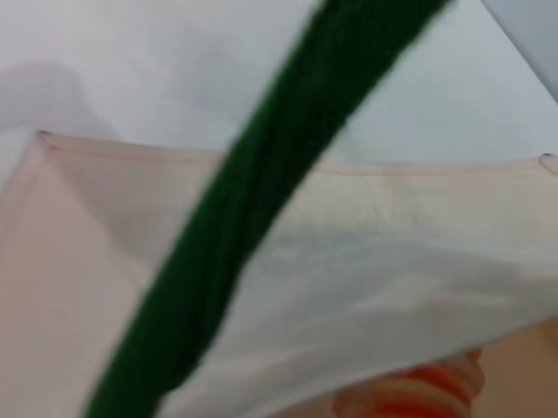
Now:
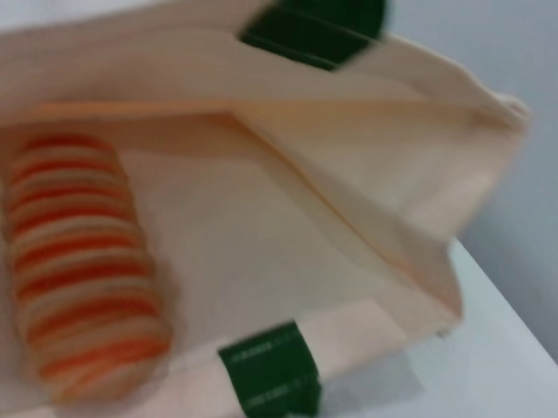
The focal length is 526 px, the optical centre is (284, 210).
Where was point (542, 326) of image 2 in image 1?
out of view
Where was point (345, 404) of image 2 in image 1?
out of view
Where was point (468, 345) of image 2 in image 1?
out of view
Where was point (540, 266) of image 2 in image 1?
out of view
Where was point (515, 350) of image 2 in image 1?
out of view
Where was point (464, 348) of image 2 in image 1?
out of view
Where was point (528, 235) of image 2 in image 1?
out of view
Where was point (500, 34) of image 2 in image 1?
out of view
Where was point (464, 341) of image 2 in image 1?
out of view
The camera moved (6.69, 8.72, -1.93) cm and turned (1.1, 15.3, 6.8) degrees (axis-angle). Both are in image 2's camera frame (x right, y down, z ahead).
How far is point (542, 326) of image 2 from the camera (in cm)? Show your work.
In image 1: out of view, so can't triangulate
Depth by eye ≈ 38.7 cm
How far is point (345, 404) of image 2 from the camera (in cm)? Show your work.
In image 1: out of view, so can't triangulate
Depth by eye ≈ 26.9 cm
